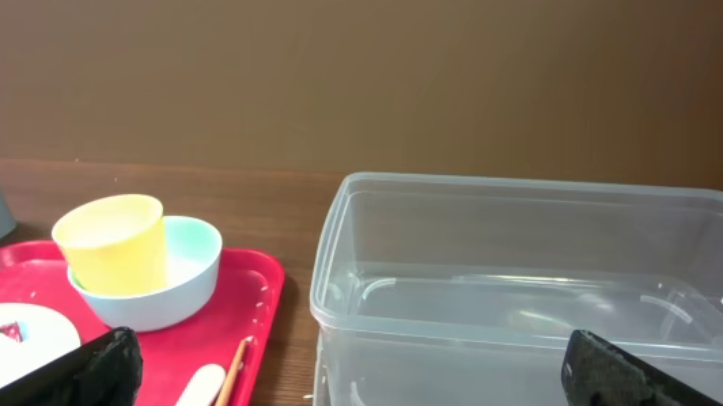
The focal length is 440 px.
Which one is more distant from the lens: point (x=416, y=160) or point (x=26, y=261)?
point (x=416, y=160)
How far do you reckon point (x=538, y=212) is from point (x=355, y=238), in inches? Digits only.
6.3
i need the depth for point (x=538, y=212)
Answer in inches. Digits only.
14.8
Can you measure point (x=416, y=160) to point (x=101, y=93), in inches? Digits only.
17.9
